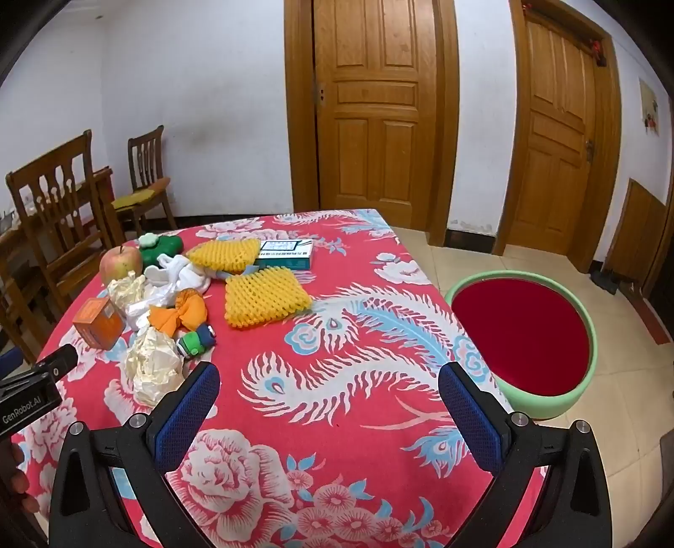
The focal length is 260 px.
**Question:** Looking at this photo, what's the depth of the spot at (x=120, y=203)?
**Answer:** 133 cm

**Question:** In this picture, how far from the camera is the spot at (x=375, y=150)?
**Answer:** 152 cm

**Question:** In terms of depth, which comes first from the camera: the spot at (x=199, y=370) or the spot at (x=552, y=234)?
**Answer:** the spot at (x=199, y=370)

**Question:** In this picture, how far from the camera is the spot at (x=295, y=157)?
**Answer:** 143 cm

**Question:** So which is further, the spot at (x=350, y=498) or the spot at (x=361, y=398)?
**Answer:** the spot at (x=361, y=398)

